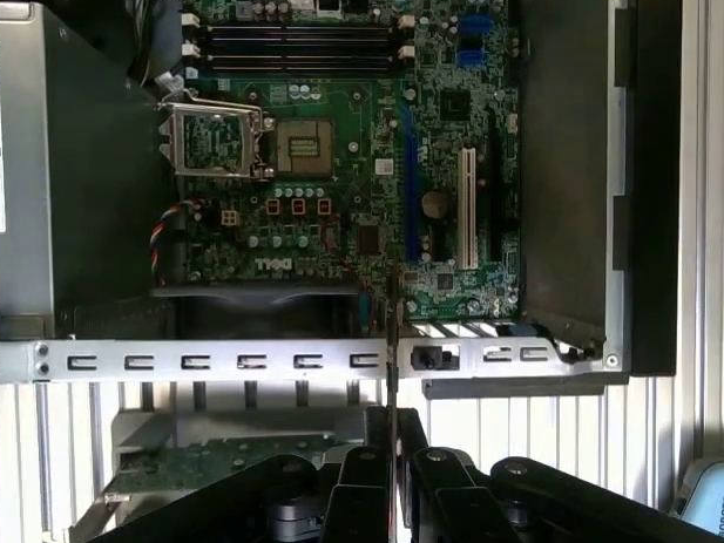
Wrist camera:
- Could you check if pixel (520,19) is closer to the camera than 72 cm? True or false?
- True
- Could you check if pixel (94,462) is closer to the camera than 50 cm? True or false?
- True
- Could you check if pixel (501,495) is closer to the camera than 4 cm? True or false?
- False
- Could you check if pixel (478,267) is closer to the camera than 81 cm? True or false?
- True
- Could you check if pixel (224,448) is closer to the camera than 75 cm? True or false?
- True
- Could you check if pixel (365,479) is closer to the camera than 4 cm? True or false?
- False
